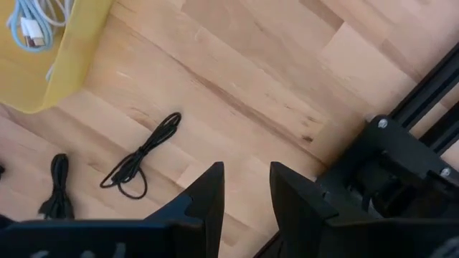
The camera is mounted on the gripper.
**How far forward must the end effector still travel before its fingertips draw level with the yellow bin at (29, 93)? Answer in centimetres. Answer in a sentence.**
To be level with the yellow bin at (29, 93), the gripper must still advance 16.8 cm.

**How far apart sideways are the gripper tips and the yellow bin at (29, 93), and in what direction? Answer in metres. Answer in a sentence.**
The lateral shift required before the jaws line up with the yellow bin at (29, 93) is 0.240 m left.

